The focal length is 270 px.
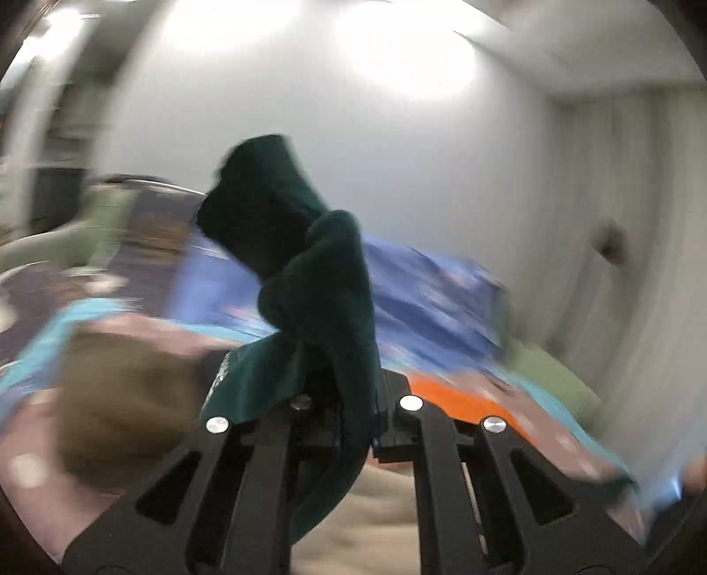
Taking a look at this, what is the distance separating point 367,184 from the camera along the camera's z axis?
126.5 cm

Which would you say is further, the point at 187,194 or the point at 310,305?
the point at 187,194

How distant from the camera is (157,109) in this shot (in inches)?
41.43

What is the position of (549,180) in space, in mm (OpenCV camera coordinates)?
(1375, -698, 1422)

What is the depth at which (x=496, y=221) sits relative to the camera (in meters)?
1.428

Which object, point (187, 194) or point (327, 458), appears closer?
point (327, 458)

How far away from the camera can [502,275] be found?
150.0 cm

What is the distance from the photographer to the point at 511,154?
1.353 m

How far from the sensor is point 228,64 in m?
1.047

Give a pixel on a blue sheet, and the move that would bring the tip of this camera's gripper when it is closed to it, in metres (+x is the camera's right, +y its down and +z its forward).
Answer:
[423,288], offset (0.313, 0.001, 1.032)

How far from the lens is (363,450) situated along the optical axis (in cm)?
7.9

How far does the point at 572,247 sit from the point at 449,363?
40.68 inches

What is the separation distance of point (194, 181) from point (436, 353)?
141.0cm

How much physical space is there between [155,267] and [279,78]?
112.6 cm

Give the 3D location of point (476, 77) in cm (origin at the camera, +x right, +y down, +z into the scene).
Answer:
(78.5, -128.8, 121.6)

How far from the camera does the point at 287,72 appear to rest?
3.600ft

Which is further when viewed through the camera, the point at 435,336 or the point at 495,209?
the point at 495,209

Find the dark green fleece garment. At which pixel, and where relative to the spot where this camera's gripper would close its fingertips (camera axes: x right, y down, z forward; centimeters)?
(318,283), offset (-1.1, -3.4, -4.2)

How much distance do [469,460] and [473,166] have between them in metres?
1.598
